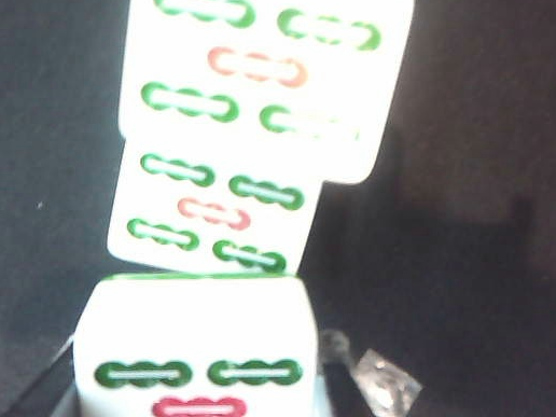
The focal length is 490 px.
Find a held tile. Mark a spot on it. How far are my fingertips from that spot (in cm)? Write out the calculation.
Where the fingertips would meet: pixel (200, 355), depth: about 9.5 cm
Held tile: pixel (194, 331), depth: about 9.0 cm
Forward = object depth - fingertip depth = 9.0 - 9.5 = -0.5 cm
Right of the fingertips: about -0.1 cm
Down from the fingertips: about -0.7 cm
Total distance = sqrt(forward^2 + right^2 + down^2) = sqrt((-0.5)^2 + (-0.1)^2 + (-0.7)^2) = 0.9 cm
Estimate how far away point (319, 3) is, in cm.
8.0
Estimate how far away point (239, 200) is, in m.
0.108
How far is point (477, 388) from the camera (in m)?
0.139
